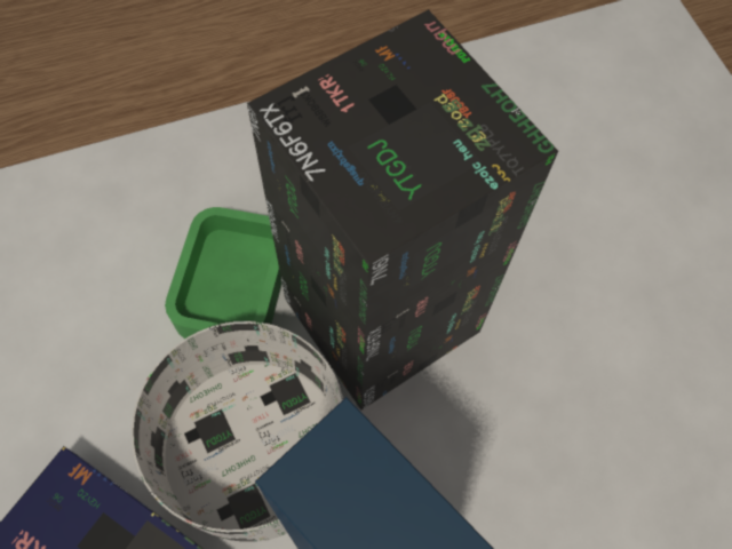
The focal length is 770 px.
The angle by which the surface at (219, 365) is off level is 87 degrees.
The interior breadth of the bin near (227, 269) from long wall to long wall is 2.4 in.
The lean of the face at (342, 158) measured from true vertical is 90 degrees.
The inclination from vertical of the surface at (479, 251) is 0 degrees.
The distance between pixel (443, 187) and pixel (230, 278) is 11.5 in.
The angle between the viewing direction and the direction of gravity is 25 degrees.
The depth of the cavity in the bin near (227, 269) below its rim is 1.0 in.
